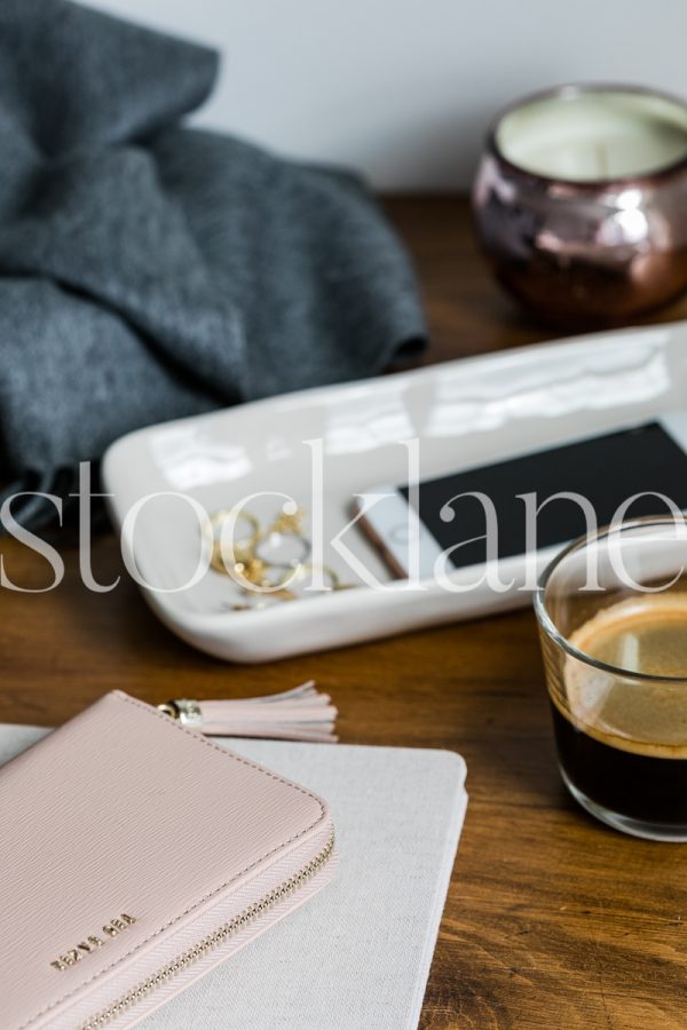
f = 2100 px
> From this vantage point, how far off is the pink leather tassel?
782mm.
